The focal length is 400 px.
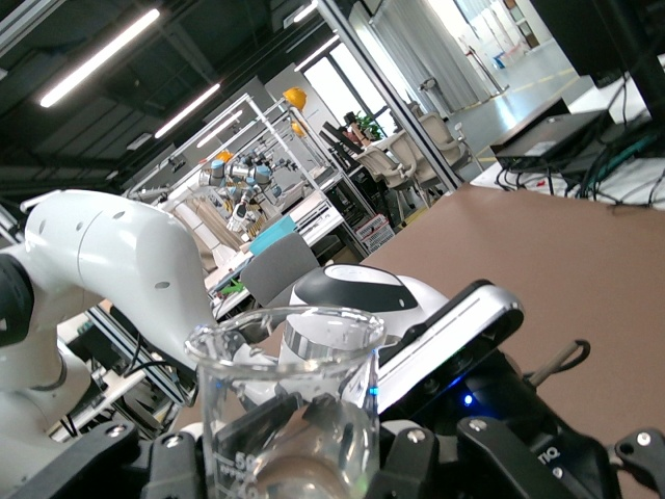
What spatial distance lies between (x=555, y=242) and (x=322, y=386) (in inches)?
28.37

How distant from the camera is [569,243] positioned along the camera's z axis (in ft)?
2.19

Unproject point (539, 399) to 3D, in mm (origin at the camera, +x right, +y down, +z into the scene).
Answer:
(101, 74, 197)

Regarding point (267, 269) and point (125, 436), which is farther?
point (267, 269)

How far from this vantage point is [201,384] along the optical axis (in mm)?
98

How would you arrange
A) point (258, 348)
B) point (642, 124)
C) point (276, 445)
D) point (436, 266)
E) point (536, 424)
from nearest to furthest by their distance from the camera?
1. point (276, 445)
2. point (258, 348)
3. point (536, 424)
4. point (642, 124)
5. point (436, 266)

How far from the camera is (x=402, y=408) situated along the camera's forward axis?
0.18m

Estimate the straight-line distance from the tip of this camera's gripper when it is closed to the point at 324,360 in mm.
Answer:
79

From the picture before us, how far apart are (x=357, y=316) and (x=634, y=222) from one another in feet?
2.14

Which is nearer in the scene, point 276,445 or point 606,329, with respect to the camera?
point 276,445

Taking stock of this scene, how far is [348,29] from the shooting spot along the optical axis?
119.1 centimetres

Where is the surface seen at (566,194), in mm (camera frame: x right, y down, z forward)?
(470, -114, 809)

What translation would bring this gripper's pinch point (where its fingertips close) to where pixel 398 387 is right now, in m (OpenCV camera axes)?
(0.040, 0.003, 0.023)

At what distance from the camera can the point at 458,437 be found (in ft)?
0.33

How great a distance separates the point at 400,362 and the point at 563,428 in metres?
0.08

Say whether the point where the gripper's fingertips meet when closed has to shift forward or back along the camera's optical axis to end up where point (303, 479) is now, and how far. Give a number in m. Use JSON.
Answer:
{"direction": "back", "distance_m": 0.073}

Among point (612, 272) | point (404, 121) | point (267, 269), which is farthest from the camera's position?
point (267, 269)

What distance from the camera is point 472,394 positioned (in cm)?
19.4

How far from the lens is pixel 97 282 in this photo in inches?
16.61

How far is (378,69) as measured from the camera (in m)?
1.23

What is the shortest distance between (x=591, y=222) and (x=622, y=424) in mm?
396

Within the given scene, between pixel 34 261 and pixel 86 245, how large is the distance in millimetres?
69

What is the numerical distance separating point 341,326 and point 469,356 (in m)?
0.09

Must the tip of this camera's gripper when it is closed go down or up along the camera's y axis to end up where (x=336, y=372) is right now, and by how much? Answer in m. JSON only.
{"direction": "up", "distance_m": 0.031}

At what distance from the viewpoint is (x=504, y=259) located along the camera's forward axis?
76.5 cm

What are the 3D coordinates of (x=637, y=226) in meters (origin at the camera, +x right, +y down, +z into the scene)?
(0.448, -0.037, 0.590)

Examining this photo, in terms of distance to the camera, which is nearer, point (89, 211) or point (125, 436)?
point (125, 436)
